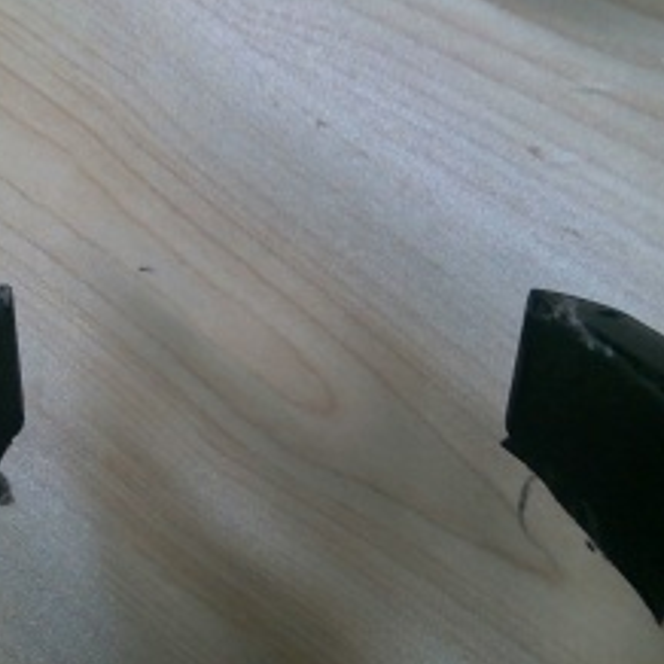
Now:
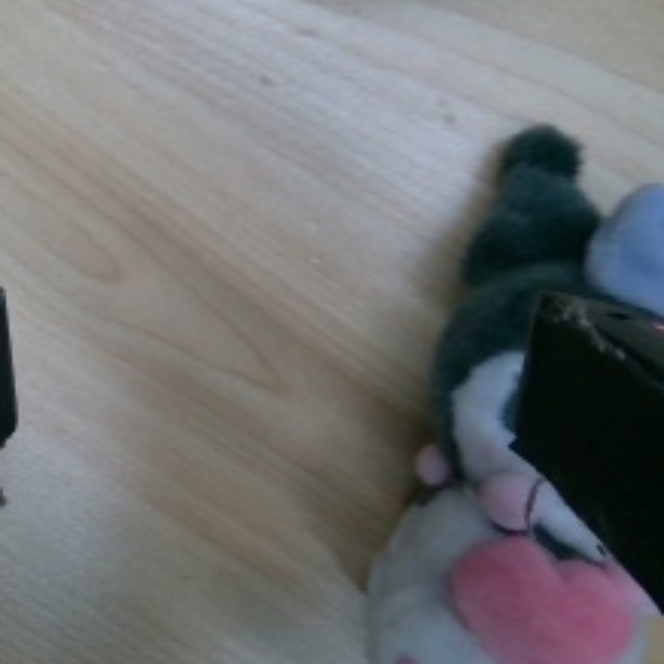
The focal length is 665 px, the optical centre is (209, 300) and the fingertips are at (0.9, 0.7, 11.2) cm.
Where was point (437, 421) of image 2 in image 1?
out of view
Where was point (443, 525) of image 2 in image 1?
out of view
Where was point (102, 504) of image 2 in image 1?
out of view
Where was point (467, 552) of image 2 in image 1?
out of view
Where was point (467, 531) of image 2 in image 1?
out of view
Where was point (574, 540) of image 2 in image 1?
out of view
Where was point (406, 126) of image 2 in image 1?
out of view
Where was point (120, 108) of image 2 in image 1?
[341, 180]
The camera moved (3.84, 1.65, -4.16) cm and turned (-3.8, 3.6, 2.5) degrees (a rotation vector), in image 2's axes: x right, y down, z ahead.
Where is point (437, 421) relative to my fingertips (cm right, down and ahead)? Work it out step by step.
Same point in image 1: out of view, so can't triangulate
Depth ≈ 14.2 cm
Right of the camera = (x − centre x) × depth ÷ focal length = (437 − 209) × 14.2 ÷ 665 = 4.9 cm
Down from the camera = (y − centre y) × depth ÷ focal length = (421 − 300) × 14.2 ÷ 665 = 2.6 cm
From the fingertips = (right, down, depth) − fingertips = (4.9, 2.6, 14.2) − (0.9, 0.7, 11.2) = (4.0, 1.9, 3.0) cm
Is that point where the fingertips would close? no
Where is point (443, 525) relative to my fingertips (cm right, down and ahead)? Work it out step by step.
Same point in image 1: out of view, so can't triangulate
Depth ≈ 13.0 cm
Right of the camera = (x − centre x) × depth ÷ focal length = (443 − 209) × 13.0 ÷ 665 = 4.6 cm
Down from the camera = (y − centre y) × depth ÷ focal length = (525 − 300) × 13.0 ÷ 665 = 4.4 cm
From the fingertips = (right, down, depth) − fingertips = (4.6, 4.4, 13.0) − (0.9, 0.7, 11.2) = (3.7, 3.7, 1.8) cm
Is that point where the fingertips would close? no
